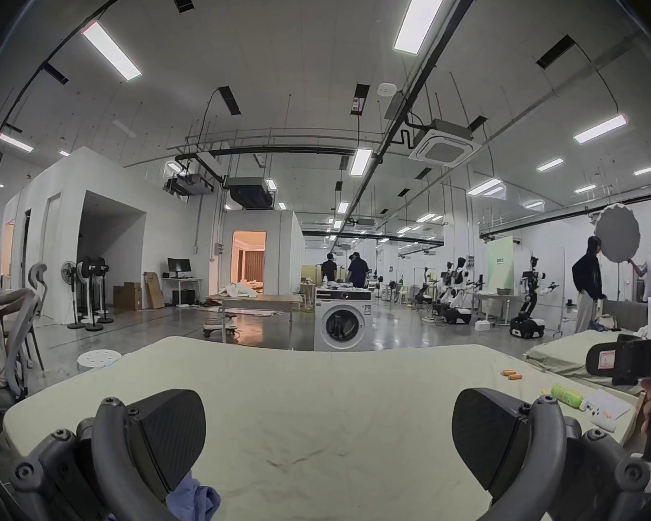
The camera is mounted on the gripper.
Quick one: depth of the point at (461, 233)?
approx. 678 cm
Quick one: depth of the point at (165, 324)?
approx. 332 cm
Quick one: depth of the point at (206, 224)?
approx. 645 cm
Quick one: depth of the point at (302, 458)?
approx. 38 cm
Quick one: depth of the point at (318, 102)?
approx. 499 cm
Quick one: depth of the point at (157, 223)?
approx. 485 cm
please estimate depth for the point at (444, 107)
approx. 445 cm
